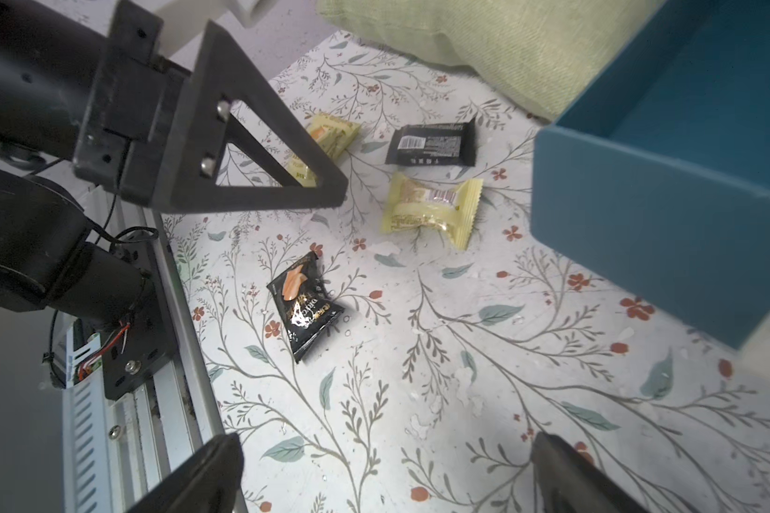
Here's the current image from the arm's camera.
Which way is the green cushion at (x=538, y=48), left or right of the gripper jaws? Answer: right
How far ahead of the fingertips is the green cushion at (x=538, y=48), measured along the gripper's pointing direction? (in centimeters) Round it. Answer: 21 centimeters
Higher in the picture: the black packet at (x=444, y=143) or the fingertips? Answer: the black packet at (x=444, y=143)
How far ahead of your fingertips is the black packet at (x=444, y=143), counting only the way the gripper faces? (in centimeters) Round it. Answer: 27 centimeters
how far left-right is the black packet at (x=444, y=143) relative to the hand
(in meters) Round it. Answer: right: 0.05 meters
